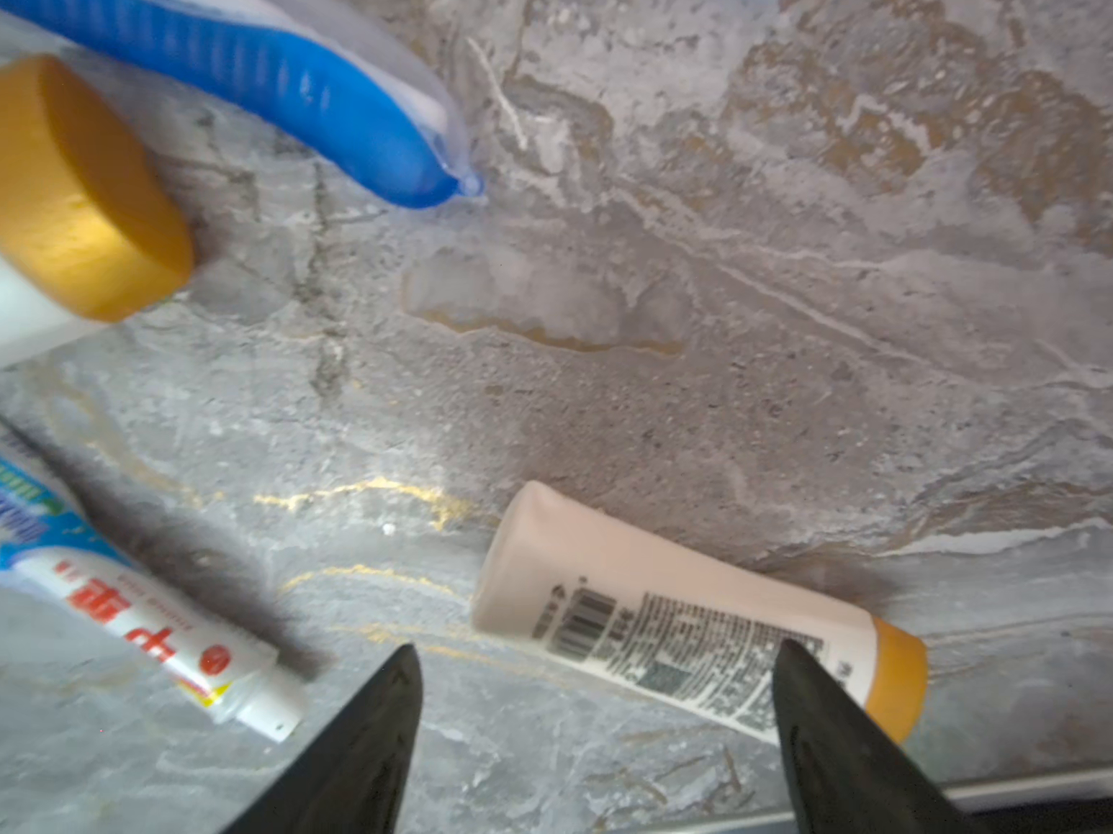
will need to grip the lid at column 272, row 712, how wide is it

1.6 cm.

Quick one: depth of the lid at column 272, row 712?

12.9 cm.

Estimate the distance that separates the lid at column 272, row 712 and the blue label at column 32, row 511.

7.2 cm.

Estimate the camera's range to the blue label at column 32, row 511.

11.2 cm.

